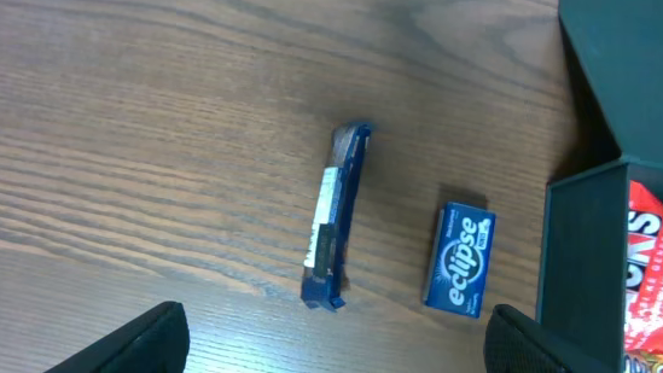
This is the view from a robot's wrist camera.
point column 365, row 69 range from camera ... 13.0 inches
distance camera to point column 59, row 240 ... 11.4 inches
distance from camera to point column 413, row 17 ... 13.5 inches
